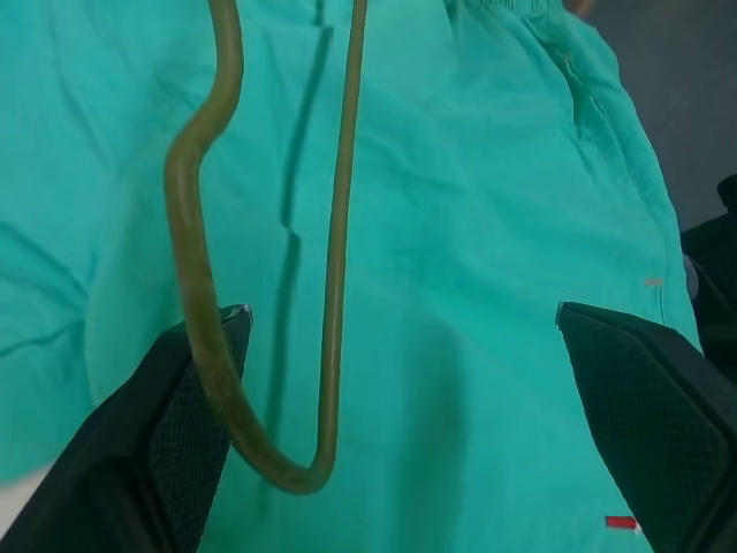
Estimate the camera's range to the surface at column 212, row 429. Answer in centimeters.
approx. 7.6 cm
Estimate the camera's range to the surface at column 180, row 93. Answer in centimeters.
approx. 16.2 cm
Estimate the camera's range to the surface at column 466, row 194. Answer in centimeters.
approx. 18.5 cm
Estimate the camera's range to the surface at column 487, row 24. Answer in centimeters.
approx. 24.5 cm
